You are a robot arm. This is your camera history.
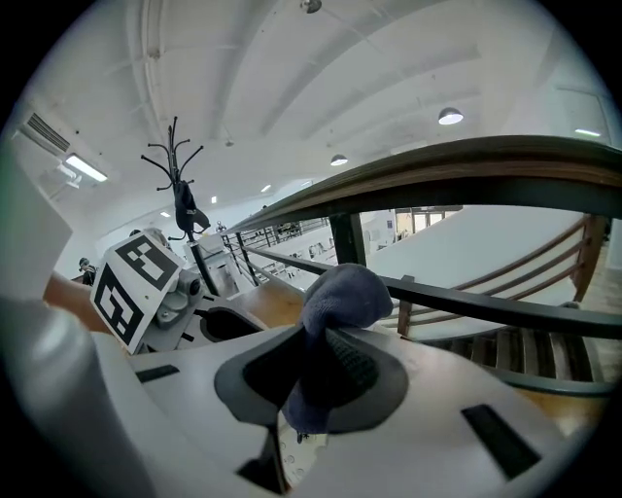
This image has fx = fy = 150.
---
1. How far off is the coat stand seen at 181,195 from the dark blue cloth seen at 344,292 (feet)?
3.1 ft
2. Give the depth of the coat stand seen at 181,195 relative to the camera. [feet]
2.0 ft
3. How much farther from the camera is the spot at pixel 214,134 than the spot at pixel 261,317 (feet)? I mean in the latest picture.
8.3 ft
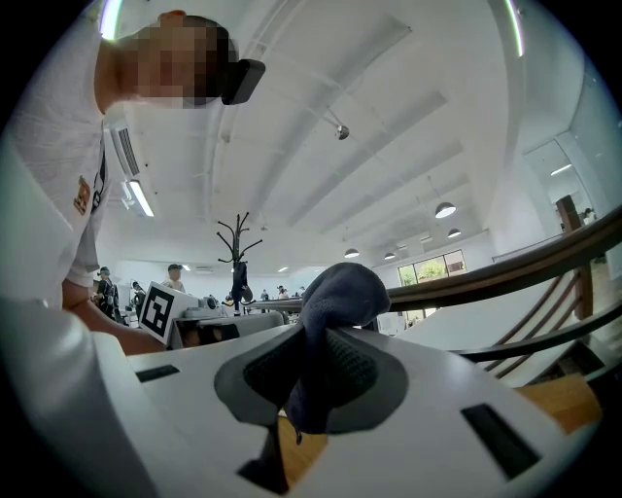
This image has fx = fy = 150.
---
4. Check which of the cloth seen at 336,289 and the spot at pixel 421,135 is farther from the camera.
the spot at pixel 421,135
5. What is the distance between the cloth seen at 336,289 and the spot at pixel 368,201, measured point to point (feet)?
16.9 ft
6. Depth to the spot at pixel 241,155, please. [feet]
8.8 ft
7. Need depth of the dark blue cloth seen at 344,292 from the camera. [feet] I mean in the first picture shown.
0.4 ft
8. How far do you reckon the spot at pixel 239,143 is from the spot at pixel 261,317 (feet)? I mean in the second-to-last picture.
16.7 ft
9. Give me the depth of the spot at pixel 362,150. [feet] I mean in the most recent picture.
9.8 ft
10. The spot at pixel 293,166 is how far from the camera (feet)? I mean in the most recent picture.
10.7 ft
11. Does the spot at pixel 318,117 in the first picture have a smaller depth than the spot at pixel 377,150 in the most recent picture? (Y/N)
N
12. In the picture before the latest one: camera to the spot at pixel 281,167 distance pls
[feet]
15.2 ft
